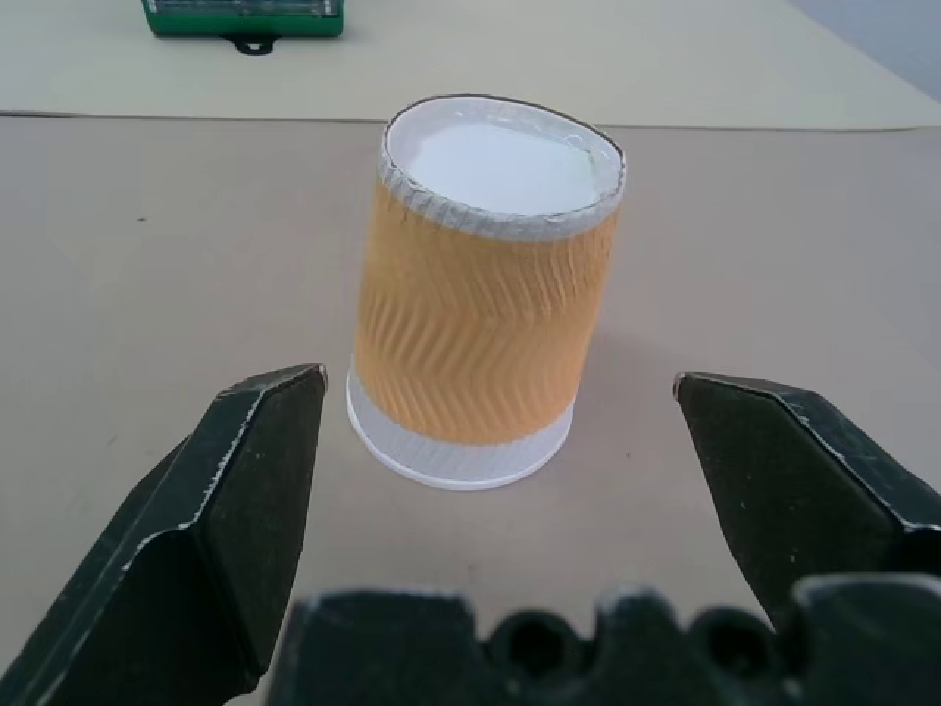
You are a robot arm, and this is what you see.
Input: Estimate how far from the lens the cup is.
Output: 5.6 inches
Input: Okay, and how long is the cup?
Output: 4.5 inches
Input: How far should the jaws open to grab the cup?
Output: 2.6 inches
